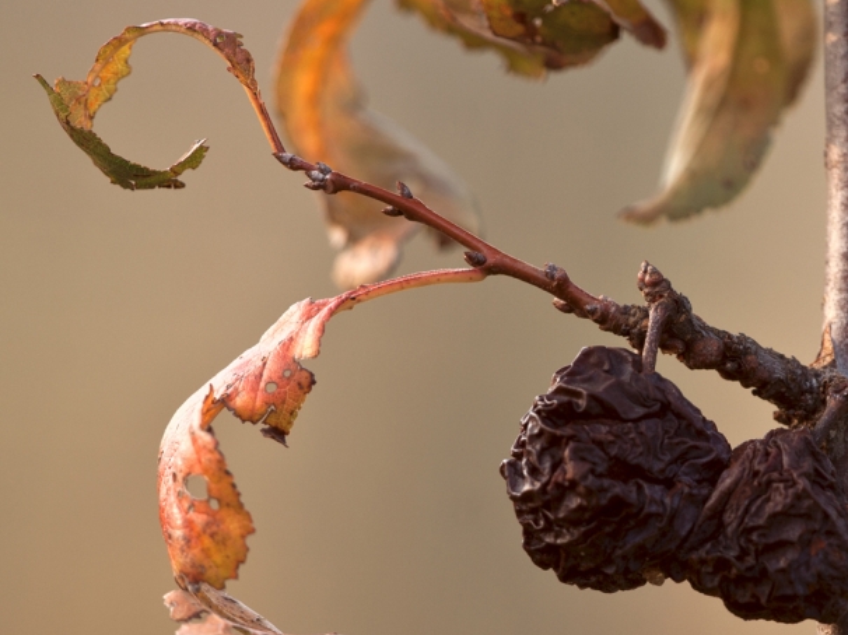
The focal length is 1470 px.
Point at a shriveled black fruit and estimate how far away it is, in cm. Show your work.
Location: (610, 473)
Edges: (594, 588), (630, 353)
Size in pixels = sqrt((630 - 594)^2 + (588 - 353)^2) = 238 px
True size ≈ 2.2 cm
Distance = focal length * true size / size in pixels = 1470 * 2.2 / 238 = 13.6 cm
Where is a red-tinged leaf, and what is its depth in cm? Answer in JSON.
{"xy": [221, 508], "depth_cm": 12.9}
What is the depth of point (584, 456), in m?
0.136
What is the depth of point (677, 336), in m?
0.142
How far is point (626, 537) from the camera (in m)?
0.136
